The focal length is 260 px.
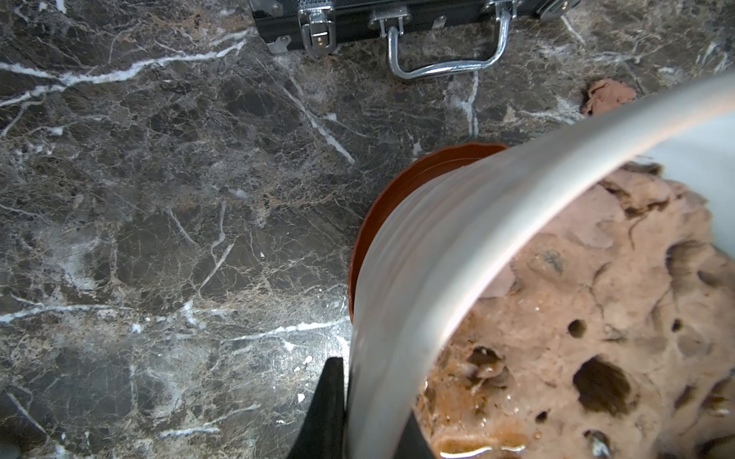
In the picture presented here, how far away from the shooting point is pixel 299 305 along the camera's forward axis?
221 mm

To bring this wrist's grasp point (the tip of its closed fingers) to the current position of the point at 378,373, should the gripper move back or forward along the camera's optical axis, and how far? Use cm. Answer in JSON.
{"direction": "back", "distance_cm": 3.2}

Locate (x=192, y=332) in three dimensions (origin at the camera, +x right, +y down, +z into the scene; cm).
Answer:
(-14.0, 8.5, 21.4)

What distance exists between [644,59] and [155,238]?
1.531 ft

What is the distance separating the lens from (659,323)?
102 mm

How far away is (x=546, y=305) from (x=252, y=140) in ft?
0.732

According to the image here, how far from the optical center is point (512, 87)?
0.768ft

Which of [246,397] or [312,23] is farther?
[246,397]

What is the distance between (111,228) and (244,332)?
13.3 cm

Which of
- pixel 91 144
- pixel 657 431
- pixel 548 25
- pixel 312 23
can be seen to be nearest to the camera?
pixel 657 431

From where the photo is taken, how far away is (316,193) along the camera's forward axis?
222 millimetres

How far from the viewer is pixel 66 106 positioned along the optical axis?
206 mm

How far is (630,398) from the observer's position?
101 mm

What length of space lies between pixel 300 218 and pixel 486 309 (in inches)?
6.30

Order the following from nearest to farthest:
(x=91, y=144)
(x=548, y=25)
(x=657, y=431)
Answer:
(x=657, y=431), (x=91, y=144), (x=548, y=25)

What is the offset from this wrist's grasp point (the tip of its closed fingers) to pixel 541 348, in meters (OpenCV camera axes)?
(0.071, -0.004, 0.006)

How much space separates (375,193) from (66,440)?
0.313 metres

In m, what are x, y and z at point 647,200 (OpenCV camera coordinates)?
(0.110, -0.008, 0.098)

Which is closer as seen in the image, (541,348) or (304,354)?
(541,348)

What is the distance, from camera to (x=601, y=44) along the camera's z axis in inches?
9.46

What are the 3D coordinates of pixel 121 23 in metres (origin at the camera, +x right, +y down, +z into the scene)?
(-0.195, -0.152, 0.209)

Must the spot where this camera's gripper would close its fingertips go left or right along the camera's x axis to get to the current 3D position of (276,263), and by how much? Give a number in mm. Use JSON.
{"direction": "left", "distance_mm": 72}

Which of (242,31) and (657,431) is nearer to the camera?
(657,431)

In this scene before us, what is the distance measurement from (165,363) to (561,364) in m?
0.270

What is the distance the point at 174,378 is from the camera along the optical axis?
0.213m

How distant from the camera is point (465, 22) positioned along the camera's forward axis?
0.742 ft

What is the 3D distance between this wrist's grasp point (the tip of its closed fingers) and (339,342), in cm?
13.7
